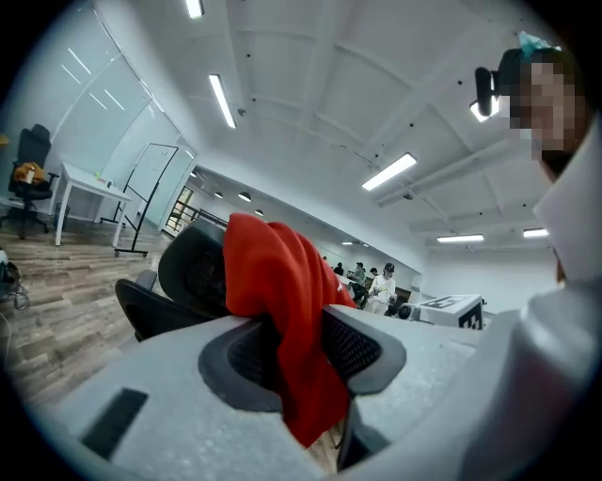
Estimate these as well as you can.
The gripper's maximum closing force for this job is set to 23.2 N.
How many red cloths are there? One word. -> One
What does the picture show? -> A fisheye view of a bright, white-walled room with a wood-look floor, where a gripper is at a bright red cloth near a black chair, with people in the background.
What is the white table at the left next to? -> A black office chair
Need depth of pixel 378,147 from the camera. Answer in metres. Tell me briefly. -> Roughly 2.47 metres.
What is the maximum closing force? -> The maximum closing force is 23.2 N.
